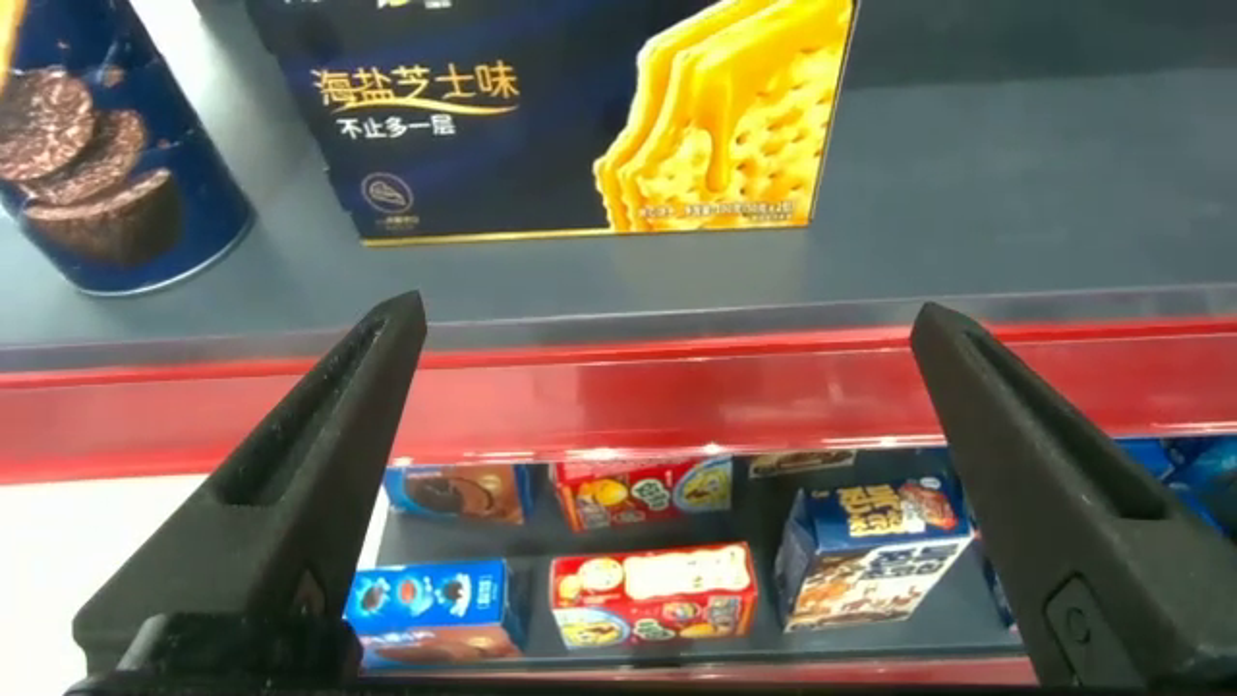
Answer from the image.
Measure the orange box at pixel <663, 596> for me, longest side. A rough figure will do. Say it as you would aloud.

One hundred forty-seven millimetres

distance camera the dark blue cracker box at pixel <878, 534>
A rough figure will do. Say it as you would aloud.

Four hundred six millimetres

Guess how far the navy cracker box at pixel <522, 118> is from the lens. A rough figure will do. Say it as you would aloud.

One hundred eighty-four millimetres

